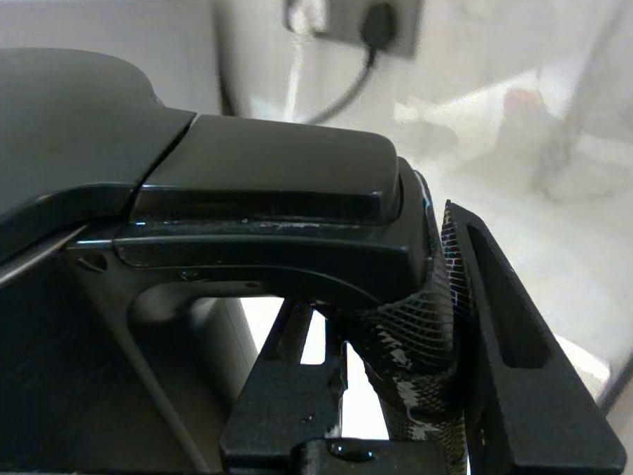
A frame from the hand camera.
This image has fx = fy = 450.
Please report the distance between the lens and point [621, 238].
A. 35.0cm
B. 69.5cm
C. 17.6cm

A

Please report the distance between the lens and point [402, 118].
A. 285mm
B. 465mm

B

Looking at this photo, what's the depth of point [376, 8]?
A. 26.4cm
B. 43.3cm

B

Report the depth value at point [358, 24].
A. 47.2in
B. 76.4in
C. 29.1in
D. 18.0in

D

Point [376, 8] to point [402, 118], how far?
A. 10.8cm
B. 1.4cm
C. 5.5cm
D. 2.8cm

A

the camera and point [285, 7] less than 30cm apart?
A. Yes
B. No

B

